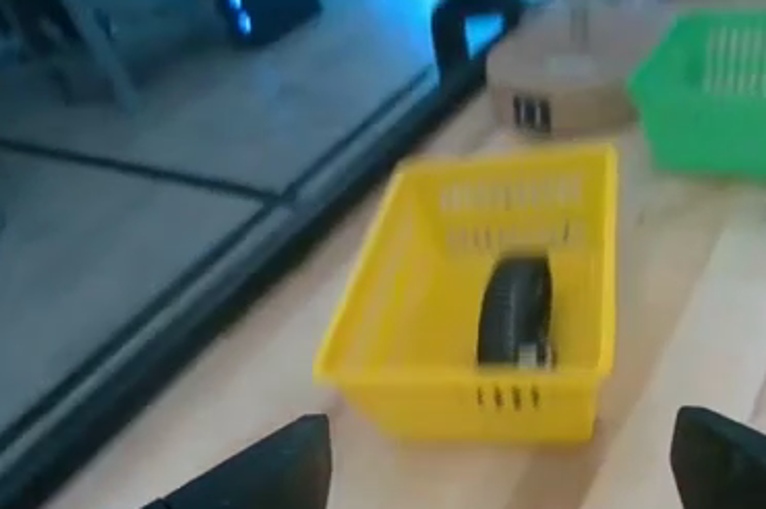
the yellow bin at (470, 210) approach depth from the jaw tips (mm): 251
